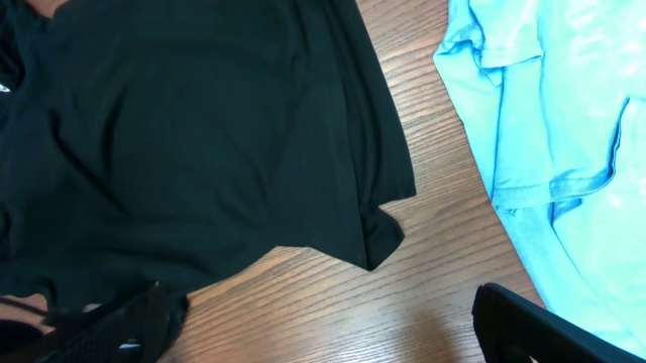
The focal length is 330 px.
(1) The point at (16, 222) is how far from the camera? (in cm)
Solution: Approx. 44.7 centimetres
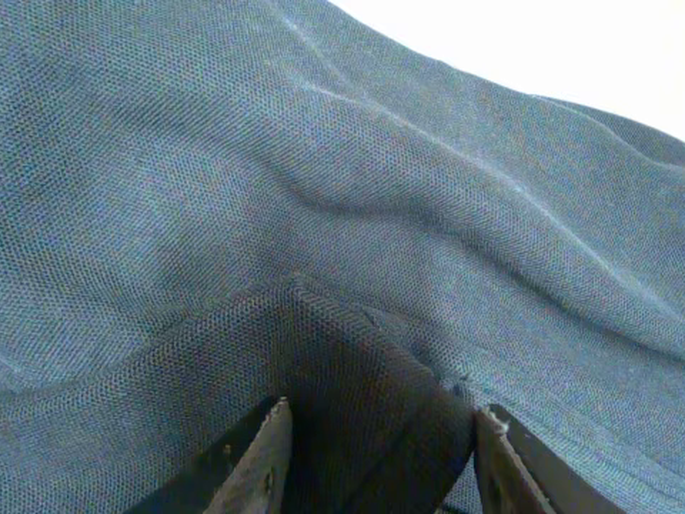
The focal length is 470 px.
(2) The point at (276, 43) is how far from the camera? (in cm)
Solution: Approx. 12.9 centimetres
